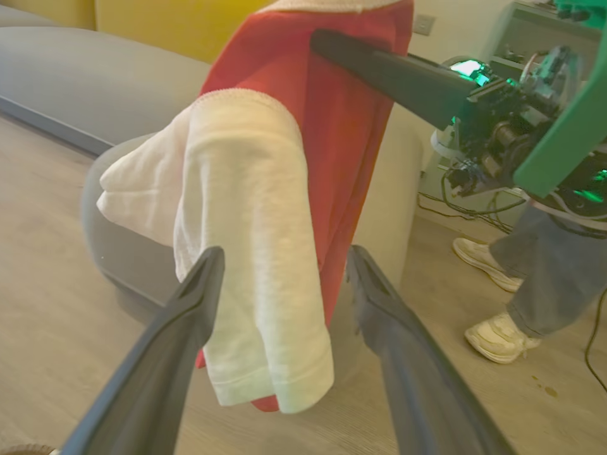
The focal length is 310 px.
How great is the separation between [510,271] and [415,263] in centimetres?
32.0

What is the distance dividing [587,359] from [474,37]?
1.452 metres

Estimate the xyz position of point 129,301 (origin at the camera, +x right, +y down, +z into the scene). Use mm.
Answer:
(-401, 170, 697)

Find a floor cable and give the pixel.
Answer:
(588, 357)

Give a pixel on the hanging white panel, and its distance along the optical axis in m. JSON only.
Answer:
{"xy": [246, 252], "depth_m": 0.134}

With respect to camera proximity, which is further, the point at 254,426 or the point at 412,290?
the point at 412,290

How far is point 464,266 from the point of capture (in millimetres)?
1177

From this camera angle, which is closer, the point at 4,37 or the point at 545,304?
the point at 545,304

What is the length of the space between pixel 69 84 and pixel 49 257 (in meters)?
0.658

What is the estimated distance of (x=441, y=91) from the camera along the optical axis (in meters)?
0.151

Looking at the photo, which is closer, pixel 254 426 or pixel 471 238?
pixel 254 426

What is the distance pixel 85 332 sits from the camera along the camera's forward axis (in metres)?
0.611

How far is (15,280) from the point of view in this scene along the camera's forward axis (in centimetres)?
66.0

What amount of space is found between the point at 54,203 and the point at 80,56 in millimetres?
534

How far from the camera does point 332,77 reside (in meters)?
0.166

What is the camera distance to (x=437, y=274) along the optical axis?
1093 mm

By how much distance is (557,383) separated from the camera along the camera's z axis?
811mm

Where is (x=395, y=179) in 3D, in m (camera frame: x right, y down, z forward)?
(0.220, -0.118, 0.749)

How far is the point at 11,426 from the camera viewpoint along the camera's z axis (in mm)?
455
